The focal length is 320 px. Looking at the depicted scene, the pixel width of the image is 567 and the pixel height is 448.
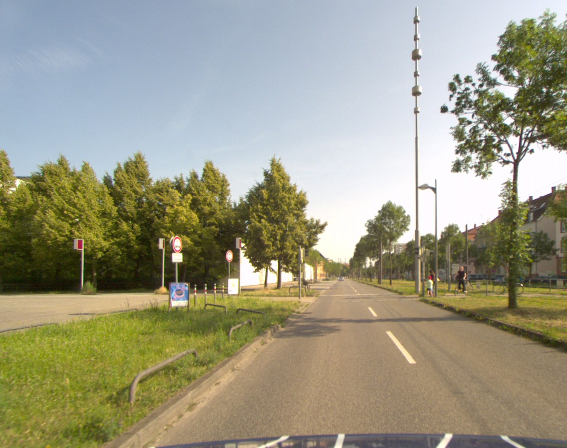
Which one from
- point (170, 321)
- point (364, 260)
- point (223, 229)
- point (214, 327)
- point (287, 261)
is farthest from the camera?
point (364, 260)

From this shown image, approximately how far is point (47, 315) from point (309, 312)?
10.0 metres

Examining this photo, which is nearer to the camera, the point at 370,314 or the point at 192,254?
the point at 370,314

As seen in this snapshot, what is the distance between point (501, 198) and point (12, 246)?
3544 centimetres

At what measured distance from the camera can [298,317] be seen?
1227 centimetres

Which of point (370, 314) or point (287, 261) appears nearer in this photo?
point (370, 314)

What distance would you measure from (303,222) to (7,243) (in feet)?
74.6

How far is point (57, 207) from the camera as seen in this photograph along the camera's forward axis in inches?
1089

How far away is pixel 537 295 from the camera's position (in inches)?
677

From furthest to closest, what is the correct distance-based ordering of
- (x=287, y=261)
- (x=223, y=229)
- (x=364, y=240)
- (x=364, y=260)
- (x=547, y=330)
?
(x=364, y=260), (x=364, y=240), (x=223, y=229), (x=287, y=261), (x=547, y=330)

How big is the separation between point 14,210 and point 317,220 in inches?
985

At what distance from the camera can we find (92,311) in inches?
588

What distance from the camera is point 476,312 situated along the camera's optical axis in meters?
10.0

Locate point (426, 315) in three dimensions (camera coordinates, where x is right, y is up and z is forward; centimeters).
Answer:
(545, -340, 1090)

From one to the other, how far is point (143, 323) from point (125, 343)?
246 centimetres

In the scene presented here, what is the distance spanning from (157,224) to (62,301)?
862 cm

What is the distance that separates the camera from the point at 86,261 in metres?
28.4

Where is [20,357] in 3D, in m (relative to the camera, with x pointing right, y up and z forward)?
(-4.39, -2.33, 6.08)

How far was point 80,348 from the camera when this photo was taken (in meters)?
6.54

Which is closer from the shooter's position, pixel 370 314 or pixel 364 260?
pixel 370 314

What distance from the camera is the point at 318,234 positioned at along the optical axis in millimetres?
31154

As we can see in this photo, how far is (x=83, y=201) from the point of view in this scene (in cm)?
2816

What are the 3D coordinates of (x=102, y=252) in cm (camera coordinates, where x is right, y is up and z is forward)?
(-1461, -267, 2983)
